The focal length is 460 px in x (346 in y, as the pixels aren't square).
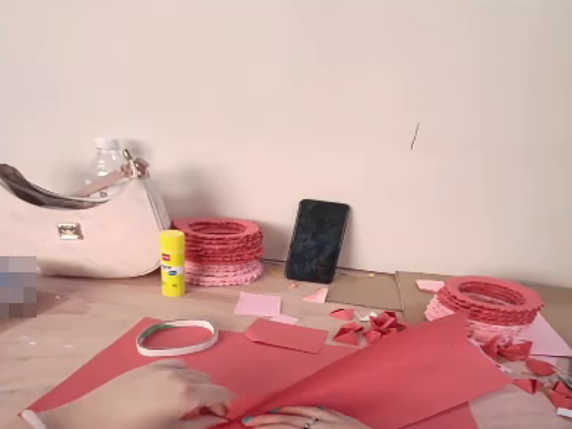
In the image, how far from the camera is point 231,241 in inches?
24.97

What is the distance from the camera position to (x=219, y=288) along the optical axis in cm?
64.6

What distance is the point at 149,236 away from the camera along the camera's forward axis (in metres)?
0.622

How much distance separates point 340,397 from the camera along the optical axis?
0.380m

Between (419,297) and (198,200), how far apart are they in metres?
0.393

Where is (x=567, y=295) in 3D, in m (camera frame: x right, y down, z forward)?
(0.457, 0.168, 0.709)

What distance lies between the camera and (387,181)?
2.313 ft

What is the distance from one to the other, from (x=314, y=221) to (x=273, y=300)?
0.602 feet

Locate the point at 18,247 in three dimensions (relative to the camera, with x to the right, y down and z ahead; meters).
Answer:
(-0.348, 0.060, 0.620)

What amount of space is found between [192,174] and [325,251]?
0.823 feet

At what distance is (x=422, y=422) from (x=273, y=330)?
219 millimetres

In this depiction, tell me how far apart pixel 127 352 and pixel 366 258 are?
0.423m

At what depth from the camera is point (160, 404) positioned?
28.5 centimetres

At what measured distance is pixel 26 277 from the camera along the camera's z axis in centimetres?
57.0

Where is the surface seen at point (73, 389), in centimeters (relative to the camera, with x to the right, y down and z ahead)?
(-18.9, 20.1, 37.6)

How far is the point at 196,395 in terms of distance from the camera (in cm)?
29.8

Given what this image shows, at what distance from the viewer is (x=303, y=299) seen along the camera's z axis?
617 millimetres
